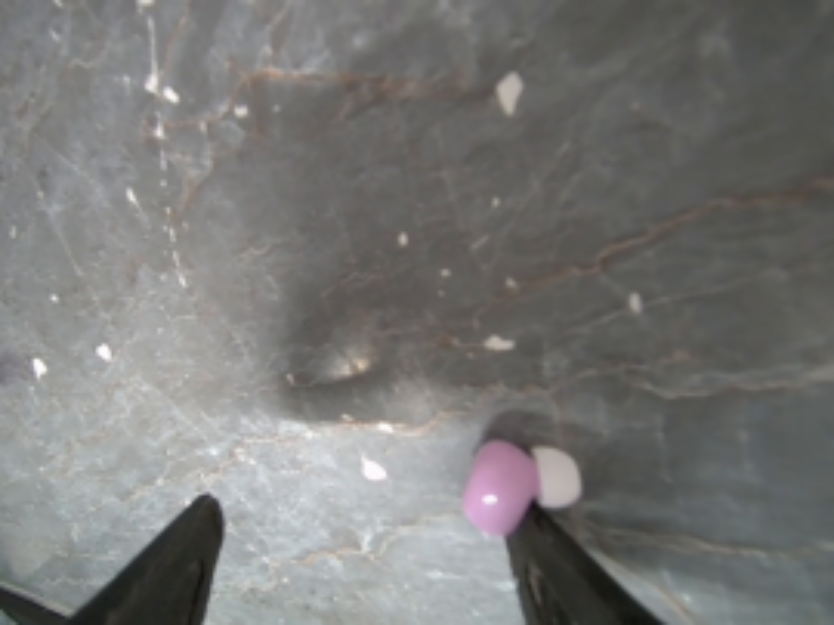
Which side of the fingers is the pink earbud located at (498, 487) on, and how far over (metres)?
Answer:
right 0.031 m
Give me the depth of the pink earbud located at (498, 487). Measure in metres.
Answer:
0.080 m
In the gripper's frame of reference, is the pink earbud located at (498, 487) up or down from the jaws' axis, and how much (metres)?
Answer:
up 0.018 m
